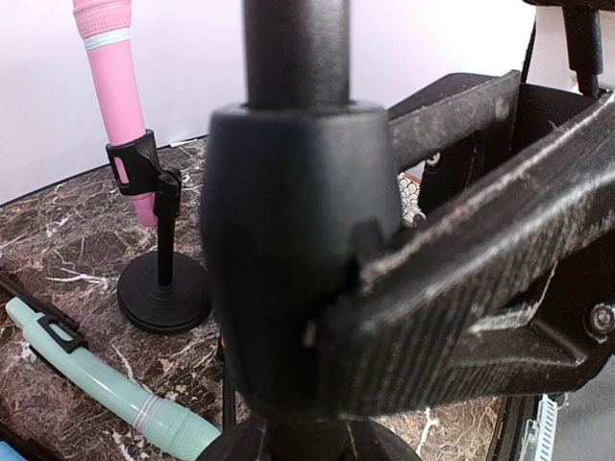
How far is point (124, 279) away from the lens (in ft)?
1.08

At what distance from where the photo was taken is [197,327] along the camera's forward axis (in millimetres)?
337

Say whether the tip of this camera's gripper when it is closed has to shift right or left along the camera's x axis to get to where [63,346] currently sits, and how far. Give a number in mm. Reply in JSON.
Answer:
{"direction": "left", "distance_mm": 200}

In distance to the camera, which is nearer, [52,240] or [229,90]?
[52,240]

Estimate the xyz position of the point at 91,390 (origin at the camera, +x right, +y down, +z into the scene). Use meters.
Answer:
(-0.172, 0.131, 0.214)

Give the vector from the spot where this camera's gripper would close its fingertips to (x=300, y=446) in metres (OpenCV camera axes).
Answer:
(-0.002, -0.007, -0.030)

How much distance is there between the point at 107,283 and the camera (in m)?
0.34

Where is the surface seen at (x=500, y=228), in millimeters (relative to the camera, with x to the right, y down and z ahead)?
(24, 0, 35)

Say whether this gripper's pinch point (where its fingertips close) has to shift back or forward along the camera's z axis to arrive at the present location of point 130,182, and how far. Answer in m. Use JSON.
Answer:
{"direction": "forward", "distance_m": 0.150}

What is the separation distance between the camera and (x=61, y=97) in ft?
1.21

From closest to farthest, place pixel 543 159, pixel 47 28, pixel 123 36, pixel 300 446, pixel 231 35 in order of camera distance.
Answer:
pixel 543 159 < pixel 300 446 < pixel 123 36 < pixel 47 28 < pixel 231 35

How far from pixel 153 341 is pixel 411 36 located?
0.74 metres

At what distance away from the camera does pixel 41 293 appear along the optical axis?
0.29 m

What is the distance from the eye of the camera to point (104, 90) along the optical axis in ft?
0.66

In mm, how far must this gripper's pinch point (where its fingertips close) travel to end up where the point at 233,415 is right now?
201

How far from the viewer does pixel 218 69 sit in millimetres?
595

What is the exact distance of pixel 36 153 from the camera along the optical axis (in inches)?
14.99

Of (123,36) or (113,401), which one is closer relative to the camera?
(123,36)

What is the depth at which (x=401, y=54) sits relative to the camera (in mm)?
647

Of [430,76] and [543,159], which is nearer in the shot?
[543,159]

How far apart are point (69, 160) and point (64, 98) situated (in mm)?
110

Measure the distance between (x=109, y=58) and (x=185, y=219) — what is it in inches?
11.40

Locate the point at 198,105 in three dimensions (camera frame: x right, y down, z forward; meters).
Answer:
(-0.205, -0.256, 0.613)

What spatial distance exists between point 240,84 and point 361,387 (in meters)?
0.73

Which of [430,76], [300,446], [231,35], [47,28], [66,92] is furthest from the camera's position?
[430,76]

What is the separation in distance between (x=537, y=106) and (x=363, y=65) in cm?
74.8

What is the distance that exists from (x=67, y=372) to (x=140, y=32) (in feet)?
1.56
